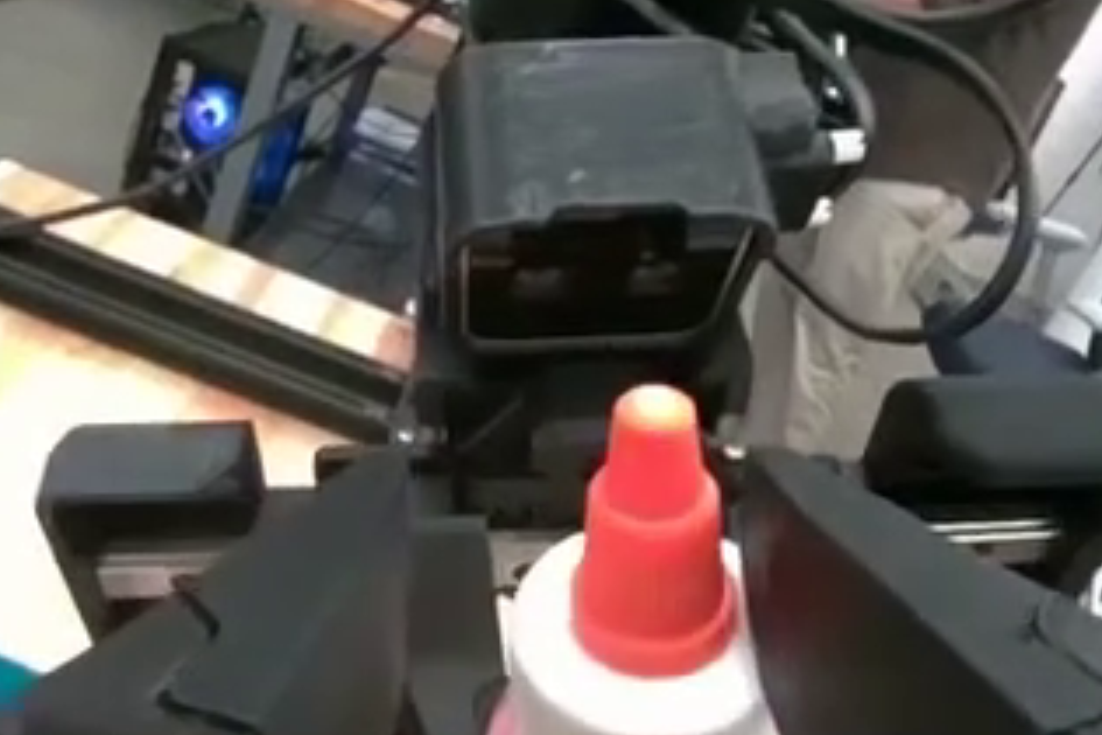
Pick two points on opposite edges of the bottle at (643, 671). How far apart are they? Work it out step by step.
True span ≈ 2.3 cm
Edges: (500, 703), (749, 648)
Span in pixels = √((749 − 500)² + (703 − 648)²) = 255 px
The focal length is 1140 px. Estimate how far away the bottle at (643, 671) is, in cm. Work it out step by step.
Distance from the camera = focal length × true span / span in pixels = 1140 × 2.3 / 255 = 10.3 cm
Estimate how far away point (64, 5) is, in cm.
384.4
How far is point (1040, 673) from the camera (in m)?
0.06
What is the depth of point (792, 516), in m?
0.09
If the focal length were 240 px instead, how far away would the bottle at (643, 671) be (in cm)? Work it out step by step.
Distance from the camera = focal length × true span / span in pixels = 240 × 2.3 / 255 = 2.2 cm
